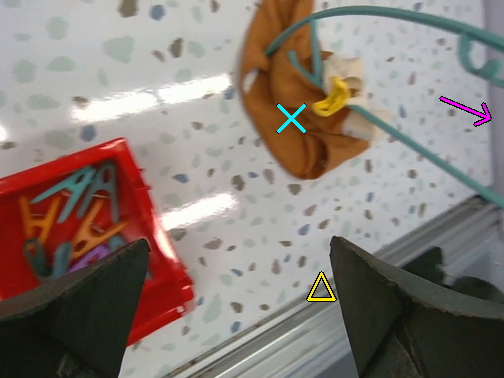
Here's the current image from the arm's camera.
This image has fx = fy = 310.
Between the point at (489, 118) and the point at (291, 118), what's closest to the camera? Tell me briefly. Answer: the point at (291, 118)
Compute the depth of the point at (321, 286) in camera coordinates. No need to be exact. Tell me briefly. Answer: It's about 43 centimeters away.
